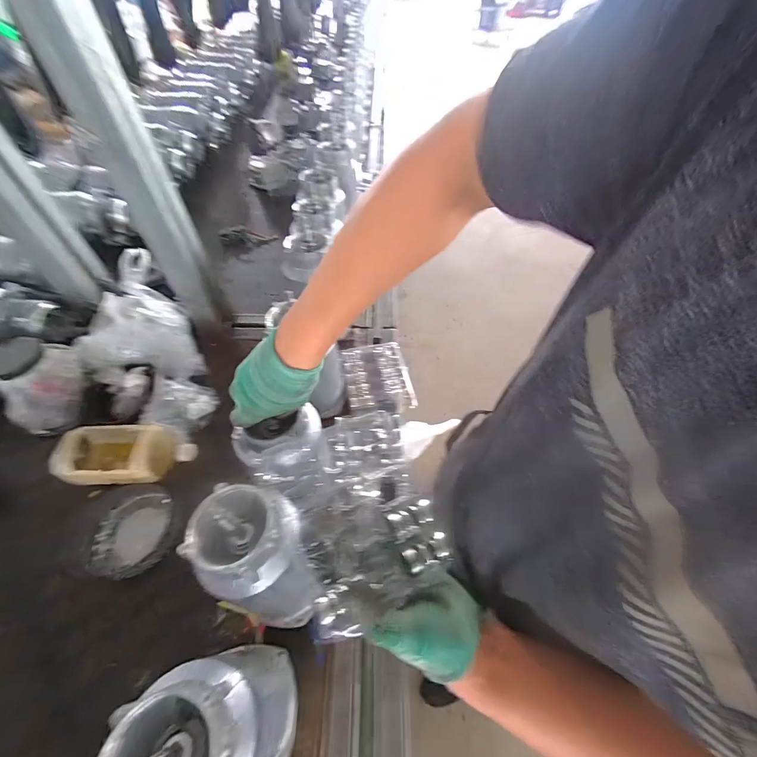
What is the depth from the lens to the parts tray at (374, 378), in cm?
73.2
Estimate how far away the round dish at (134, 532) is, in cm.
56.5
